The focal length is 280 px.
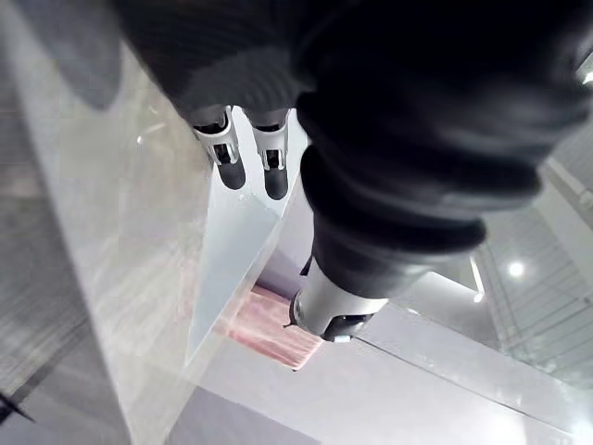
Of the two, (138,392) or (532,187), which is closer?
(532,187)

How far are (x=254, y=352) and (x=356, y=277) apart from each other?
102.2cm

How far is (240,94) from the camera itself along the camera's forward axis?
0.084 metres

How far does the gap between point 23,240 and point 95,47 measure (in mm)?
63

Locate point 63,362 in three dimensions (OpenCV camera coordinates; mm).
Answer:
(-119, 63, 135)

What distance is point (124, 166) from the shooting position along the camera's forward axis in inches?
3.83

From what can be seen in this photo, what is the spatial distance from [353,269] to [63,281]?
95 mm

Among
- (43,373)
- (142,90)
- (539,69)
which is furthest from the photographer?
(43,373)

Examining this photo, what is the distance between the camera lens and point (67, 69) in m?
0.066

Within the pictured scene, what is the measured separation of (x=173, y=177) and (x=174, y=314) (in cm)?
8.1

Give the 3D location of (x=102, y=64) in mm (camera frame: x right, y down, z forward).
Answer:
(-54, -45, 73)

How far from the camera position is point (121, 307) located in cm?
11.3

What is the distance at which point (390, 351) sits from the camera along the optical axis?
0.852 m

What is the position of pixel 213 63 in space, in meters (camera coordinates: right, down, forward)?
(-0.025, -0.046, 0.075)

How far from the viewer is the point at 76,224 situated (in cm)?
8.9

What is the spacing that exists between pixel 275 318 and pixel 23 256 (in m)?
0.744

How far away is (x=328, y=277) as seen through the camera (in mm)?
109

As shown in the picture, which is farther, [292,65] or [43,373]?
[43,373]

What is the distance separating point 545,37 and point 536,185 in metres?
0.031

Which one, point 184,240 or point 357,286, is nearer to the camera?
point 357,286

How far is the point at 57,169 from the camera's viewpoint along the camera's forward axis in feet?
0.248

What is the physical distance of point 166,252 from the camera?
137 mm

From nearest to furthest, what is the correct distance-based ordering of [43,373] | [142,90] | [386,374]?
1. [142,90]
2. [43,373]
3. [386,374]
